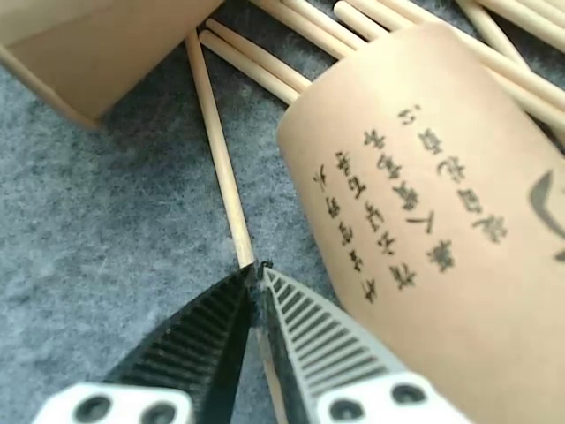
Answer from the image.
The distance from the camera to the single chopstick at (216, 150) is 14 cm.
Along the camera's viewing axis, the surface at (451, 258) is 7 cm out.
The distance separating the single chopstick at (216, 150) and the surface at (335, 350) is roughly 8 cm.
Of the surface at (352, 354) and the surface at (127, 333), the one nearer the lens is the surface at (352, 354).
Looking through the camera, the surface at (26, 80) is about 9 cm away.
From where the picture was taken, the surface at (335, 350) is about 8 cm away.
